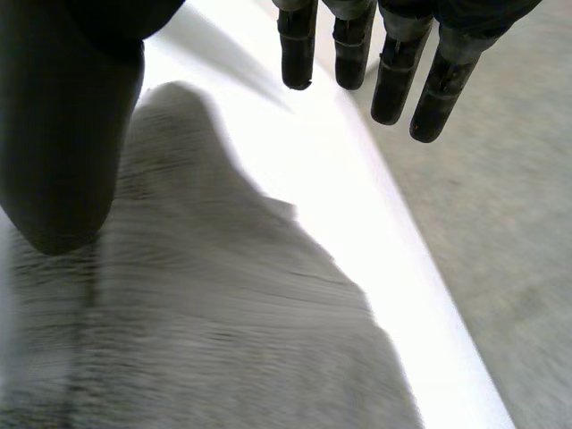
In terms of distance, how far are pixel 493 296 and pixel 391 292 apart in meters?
0.26

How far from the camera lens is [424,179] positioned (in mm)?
710

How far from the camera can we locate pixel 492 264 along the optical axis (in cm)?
59.8

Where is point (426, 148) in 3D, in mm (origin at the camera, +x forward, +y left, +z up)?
(721, -295, 129)

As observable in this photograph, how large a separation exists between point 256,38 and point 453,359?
1.839ft

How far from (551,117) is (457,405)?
493mm

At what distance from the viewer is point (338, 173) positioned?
20.70 inches

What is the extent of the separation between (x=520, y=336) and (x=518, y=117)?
0.38 meters

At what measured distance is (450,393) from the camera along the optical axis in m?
0.43

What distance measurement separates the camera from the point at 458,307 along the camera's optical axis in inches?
24.17

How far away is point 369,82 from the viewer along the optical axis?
33.38 inches

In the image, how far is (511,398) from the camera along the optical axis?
0.54 meters

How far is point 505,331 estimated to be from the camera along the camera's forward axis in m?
0.56

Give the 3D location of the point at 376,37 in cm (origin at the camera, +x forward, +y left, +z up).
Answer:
(77.6, -20.8, 38.7)

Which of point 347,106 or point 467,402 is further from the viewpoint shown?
point 347,106
